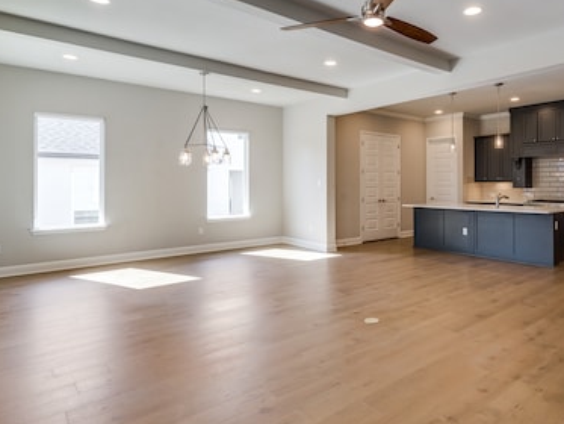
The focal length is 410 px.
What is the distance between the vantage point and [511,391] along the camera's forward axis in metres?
2.37

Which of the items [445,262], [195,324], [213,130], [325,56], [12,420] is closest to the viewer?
[12,420]

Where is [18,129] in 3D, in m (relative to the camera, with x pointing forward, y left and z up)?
(6.36, 3.54, 1.18)

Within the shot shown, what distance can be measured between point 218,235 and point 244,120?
2267 mm

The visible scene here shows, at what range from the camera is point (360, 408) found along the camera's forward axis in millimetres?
2377

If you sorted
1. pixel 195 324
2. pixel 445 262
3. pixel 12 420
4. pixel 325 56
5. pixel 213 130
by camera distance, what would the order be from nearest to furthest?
pixel 12 420 → pixel 195 324 → pixel 325 56 → pixel 445 262 → pixel 213 130

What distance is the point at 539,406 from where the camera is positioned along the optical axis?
2187 mm

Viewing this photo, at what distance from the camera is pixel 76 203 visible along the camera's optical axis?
22.7 ft

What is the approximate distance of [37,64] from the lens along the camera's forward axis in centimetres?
613

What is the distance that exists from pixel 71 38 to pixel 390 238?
22.5ft

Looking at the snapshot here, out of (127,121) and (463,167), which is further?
(463,167)

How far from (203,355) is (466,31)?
12.9 ft

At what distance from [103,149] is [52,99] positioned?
947 mm

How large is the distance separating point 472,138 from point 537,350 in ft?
22.9

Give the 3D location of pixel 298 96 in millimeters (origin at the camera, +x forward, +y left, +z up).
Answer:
(7440, -344, 2129)

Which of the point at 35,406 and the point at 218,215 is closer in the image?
the point at 35,406

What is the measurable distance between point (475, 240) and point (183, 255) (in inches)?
198

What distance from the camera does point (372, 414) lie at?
2.30m

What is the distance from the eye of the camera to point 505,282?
4.80m

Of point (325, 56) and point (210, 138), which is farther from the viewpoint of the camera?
point (210, 138)

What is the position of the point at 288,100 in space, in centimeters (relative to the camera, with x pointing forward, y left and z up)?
(794, -16, 217)

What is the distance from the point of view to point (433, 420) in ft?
7.16

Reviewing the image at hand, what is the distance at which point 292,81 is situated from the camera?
252 inches
